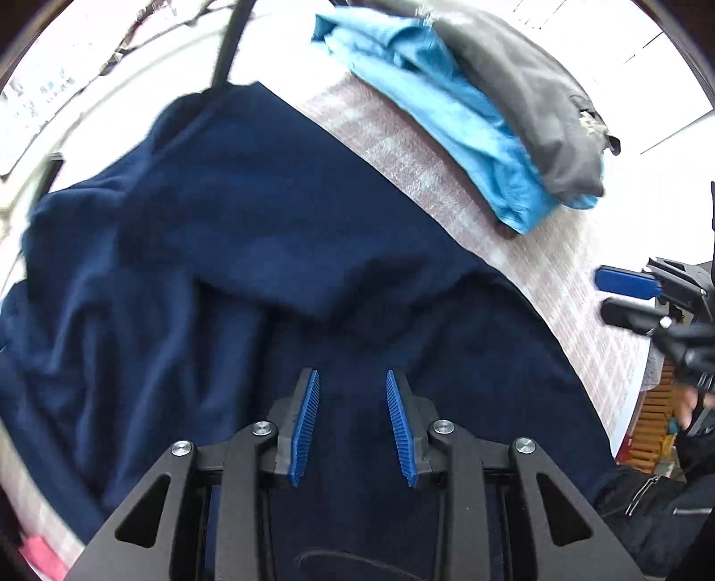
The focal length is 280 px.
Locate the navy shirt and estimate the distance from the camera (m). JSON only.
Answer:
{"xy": [250, 250], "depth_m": 0.136}

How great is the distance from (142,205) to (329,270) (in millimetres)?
124

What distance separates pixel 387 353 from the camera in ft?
0.49

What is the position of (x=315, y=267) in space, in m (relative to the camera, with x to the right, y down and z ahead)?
(-0.020, -0.017, 0.137)

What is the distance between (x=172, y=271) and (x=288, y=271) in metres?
0.07

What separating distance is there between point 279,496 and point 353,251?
0.454 feet

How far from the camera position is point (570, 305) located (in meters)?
0.24

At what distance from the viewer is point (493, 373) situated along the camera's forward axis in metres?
0.16

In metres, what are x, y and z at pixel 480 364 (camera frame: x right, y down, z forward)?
(0.081, 0.040, 0.162)

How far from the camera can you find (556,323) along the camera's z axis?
0.23 metres

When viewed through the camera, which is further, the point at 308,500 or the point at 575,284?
the point at 575,284

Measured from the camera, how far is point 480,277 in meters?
0.17

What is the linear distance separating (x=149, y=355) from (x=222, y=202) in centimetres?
9.6

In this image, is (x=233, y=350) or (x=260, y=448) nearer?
(x=260, y=448)

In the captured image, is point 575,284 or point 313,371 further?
point 575,284

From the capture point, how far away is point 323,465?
12.5 cm

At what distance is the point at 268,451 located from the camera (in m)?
0.07

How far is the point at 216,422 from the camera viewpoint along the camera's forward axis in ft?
0.39
